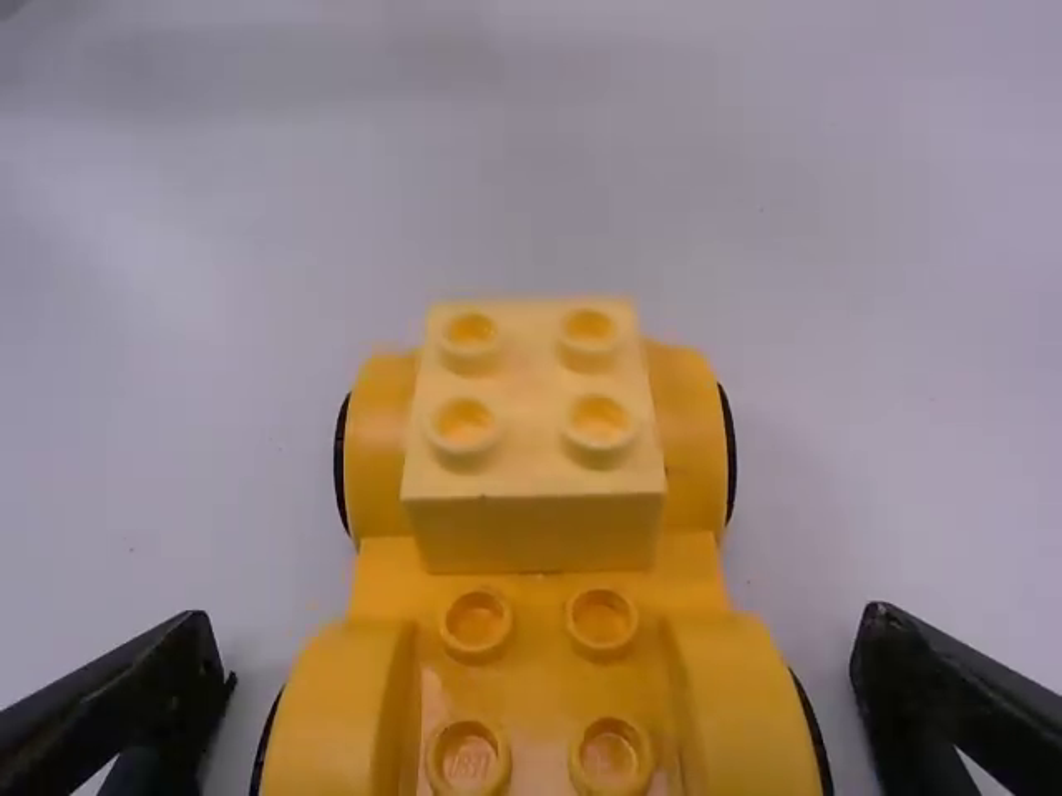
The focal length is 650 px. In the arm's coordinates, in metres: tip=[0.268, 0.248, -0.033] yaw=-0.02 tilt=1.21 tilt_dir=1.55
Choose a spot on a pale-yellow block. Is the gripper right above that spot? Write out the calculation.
Pale-yellow block: at (533, 473)
Going straight down, the gripper lands at: (537, 644)
Gap right in the image ≈ 0.000 m
Gap up in the image ≈ 0.009 m
Image right, in the arm's axes = (cos(yaw), sin(yaw)) = (cos(-0.02), sin(-0.02)) = (1.000, -0.020)
Image up, in the arm's axes = (-sin(yaw), cos(yaw)) = (0.020, 1.000)
Move = gap right × image right + gap up × image up = 0.000 × (1.000, -0.020) + 0.009 × (0.020, 1.000) = (0.000, 0.009) m
Target = tip + move = (0.268, 0.248) + (0.000, 0.009) = (0.268, 0.257) m
Distance to move = √(0.000² + 0.009²) = 0.009 m
Lined up (within 0.02 m)? 0.009 < 0.02, so yes
